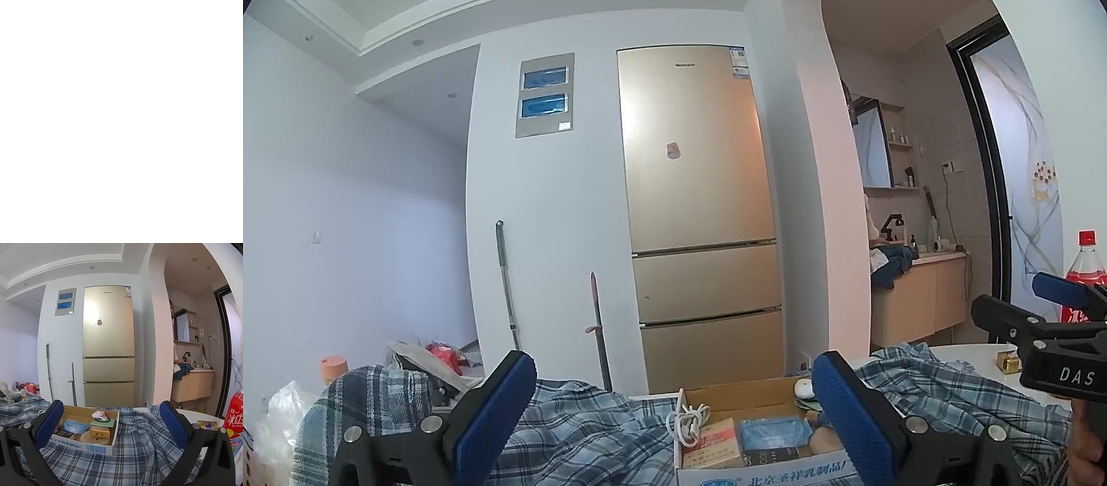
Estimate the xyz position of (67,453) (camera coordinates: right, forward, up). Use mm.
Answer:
(-129, 196, -219)

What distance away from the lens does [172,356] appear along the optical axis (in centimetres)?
125.6

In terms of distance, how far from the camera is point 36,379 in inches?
109.62

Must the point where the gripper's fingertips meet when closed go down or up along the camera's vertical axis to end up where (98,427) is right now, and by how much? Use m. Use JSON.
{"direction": "down", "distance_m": 0.132}

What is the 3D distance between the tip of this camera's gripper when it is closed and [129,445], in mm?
220

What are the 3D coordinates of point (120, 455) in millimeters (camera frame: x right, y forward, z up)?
(3, 214, -220)

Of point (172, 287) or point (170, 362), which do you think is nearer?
point (170, 362)

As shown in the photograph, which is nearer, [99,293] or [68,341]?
[99,293]

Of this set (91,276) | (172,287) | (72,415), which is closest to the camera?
(72,415)

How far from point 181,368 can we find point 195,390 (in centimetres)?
42.2

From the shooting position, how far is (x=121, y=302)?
3.577ft

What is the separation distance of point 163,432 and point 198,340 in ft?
6.728

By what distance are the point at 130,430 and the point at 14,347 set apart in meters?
3.246

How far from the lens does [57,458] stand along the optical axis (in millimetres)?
168

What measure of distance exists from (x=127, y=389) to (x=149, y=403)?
18.46 inches

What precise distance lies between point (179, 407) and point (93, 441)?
1.892m

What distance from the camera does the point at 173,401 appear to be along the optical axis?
5.431 feet

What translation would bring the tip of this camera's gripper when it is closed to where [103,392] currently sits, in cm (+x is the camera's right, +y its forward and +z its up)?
(-16.8, 99.5, -24.1)

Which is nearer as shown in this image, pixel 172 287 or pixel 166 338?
pixel 166 338

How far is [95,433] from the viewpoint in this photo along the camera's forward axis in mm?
249

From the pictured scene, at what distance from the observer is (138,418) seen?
1.182 feet

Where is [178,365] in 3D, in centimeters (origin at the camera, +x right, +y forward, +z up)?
(70.4, 128.6, -1.1)

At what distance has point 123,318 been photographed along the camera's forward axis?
1105 millimetres

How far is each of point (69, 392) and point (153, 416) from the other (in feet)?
5.116

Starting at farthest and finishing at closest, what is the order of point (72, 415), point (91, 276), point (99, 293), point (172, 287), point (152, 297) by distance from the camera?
point (172, 287), point (91, 276), point (152, 297), point (99, 293), point (72, 415)

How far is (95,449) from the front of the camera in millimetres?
210

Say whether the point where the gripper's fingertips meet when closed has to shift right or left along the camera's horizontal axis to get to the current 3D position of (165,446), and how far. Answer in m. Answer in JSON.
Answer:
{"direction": "right", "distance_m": 0.124}
